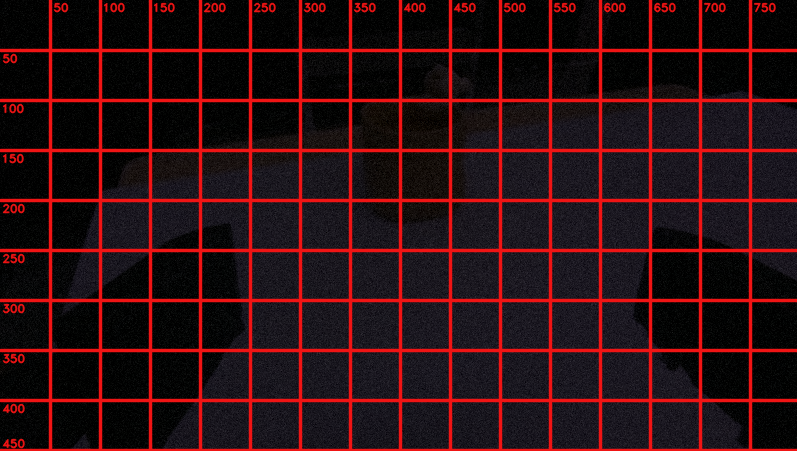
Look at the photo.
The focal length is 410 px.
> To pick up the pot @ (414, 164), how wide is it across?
2.9 inches.
